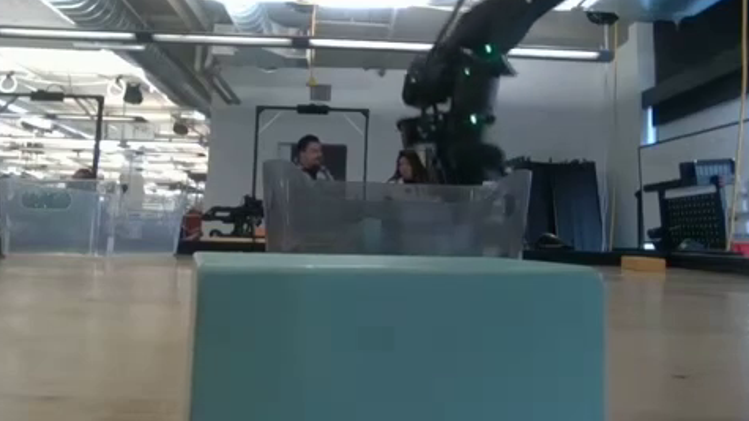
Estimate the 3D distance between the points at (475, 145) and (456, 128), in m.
0.075
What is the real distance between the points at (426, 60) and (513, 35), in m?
0.126
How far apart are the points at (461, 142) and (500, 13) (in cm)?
17.8
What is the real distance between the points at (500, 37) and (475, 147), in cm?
16.3
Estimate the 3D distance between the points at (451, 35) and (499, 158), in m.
0.182
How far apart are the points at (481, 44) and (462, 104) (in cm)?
7.8
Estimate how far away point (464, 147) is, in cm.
58.8
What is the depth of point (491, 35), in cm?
64.0
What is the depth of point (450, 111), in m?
0.662
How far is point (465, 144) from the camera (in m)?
0.588
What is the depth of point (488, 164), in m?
0.589
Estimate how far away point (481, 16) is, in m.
0.646
